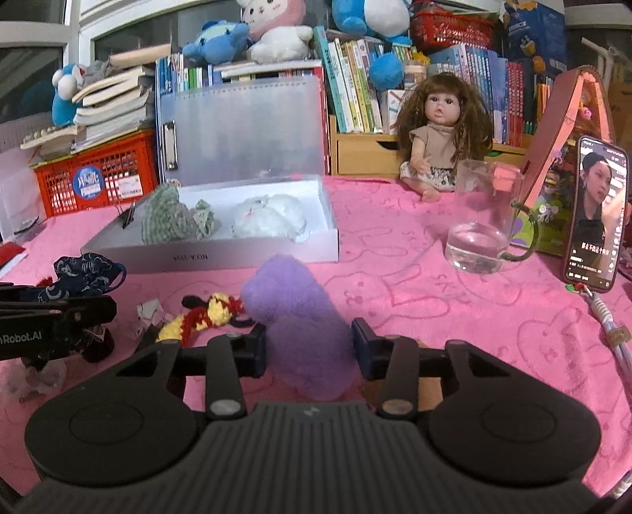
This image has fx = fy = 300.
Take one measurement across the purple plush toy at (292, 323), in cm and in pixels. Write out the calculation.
Real size ≈ 7.2 cm
Edges: (256, 270), (341, 395)
Size in pixels = √((341 − 256)² + (395 − 270)²) = 151 px
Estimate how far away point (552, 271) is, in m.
0.251
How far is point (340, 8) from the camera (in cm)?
47.4
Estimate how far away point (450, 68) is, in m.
0.487
